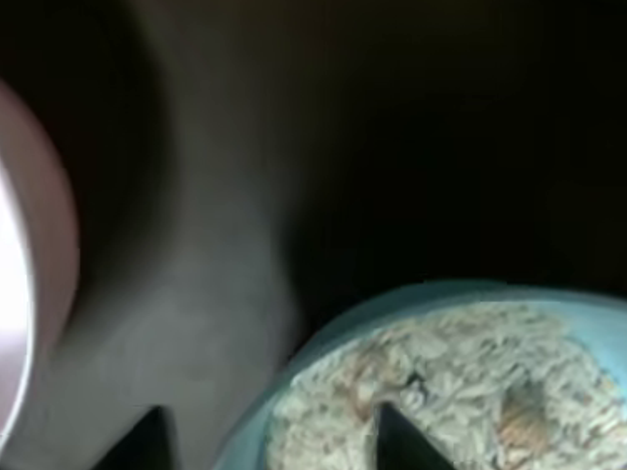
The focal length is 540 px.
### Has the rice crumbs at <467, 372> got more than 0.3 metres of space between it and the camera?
No

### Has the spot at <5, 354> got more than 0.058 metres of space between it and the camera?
Yes

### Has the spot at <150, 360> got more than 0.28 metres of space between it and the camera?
No

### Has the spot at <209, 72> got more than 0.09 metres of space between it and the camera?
Yes

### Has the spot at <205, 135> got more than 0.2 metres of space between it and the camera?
No

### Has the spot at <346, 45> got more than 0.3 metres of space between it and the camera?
No

